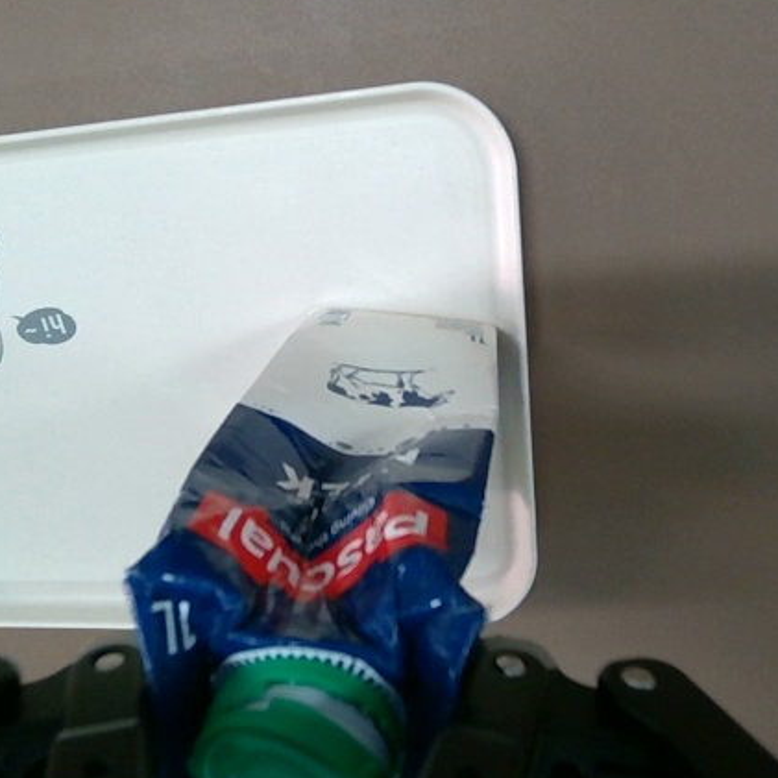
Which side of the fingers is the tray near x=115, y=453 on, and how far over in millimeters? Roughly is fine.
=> 105 mm left
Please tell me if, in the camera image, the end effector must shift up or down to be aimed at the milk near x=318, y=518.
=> up
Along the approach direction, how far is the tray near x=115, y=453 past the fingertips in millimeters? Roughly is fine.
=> 157 mm
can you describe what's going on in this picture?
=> a crumpled blue and white pascual carton with a green cap is between the dark jaws of a gripper. behind it is a white tray with rounded corners and a small grey speech bubble printed on it, all on a plain brownish-grey surface.
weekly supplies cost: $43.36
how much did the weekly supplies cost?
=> $43.36
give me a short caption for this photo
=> a squashed drink carton held over a pale tray by a robot gripper.
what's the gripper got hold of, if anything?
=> it looks to be holding a crumpled carton.
